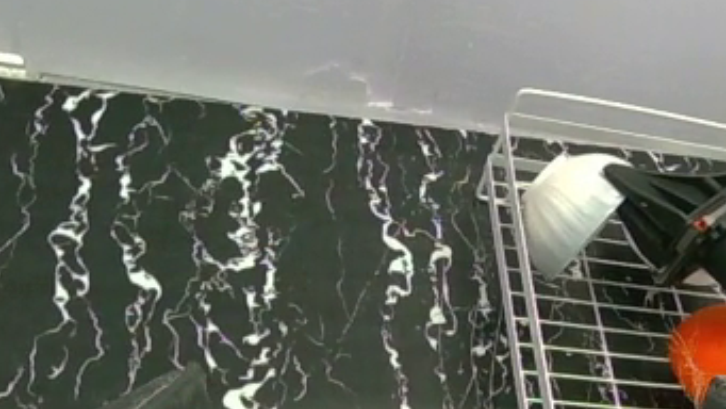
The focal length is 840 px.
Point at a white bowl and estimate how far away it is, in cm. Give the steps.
Position in the image: (569, 199)
Edge pixels: (529, 248), (610, 155)
Apparent span = sqrt((610 - 529)^2 + (248 - 155)^2) = 123 px
True span ≈ 9.9 cm
Depth = focal length * true span / apparent span = 840 * 9.9 / 123 = 67.6 cm
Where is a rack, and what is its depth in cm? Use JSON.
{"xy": [588, 331], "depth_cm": 76.4}
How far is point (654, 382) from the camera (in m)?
0.74
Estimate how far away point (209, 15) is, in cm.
78.7
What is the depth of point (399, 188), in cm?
81.9
